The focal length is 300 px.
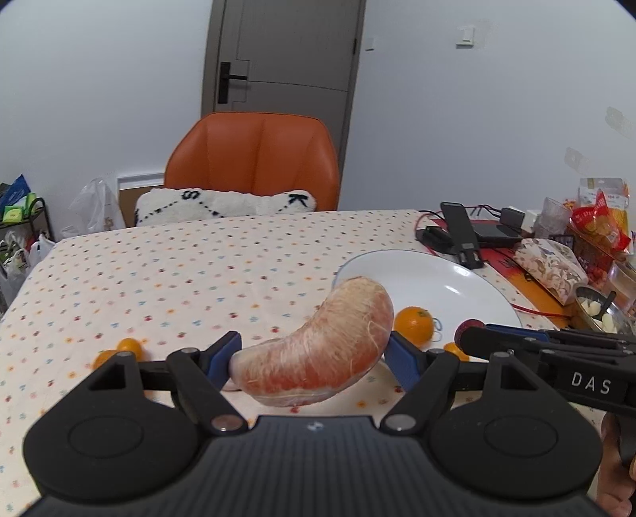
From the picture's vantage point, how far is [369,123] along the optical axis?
149.7 cm

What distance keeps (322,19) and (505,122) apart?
3.950 feet

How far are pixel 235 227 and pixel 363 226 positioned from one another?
0.703 feet

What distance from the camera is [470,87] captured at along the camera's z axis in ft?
2.820

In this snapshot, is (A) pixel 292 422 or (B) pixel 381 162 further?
(B) pixel 381 162

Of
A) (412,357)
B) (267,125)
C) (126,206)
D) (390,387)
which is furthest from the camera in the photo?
(126,206)

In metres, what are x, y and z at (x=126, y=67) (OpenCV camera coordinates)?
(-0.971, -1.022, 1.033)

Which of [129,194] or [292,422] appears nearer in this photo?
[292,422]

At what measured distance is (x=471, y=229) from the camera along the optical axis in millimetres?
449

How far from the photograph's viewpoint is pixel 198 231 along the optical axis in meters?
0.425

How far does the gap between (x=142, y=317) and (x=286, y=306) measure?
151mm

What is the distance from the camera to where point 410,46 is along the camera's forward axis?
3.511ft

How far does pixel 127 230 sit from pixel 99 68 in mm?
1379

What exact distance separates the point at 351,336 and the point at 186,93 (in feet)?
5.326

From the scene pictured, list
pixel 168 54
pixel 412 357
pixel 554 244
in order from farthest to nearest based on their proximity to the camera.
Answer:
pixel 168 54
pixel 554 244
pixel 412 357

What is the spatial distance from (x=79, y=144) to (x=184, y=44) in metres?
0.777

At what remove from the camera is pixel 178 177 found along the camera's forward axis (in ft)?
2.319

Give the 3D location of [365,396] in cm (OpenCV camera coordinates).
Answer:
(4.1, 10.5, 21.8)

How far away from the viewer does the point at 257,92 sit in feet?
4.567

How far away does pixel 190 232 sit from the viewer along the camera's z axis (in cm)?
42.1

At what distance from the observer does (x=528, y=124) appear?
0.683m

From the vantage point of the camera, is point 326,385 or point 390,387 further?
point 390,387

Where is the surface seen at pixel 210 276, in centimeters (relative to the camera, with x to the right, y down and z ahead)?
(-12.2, 1.3, 33.3)
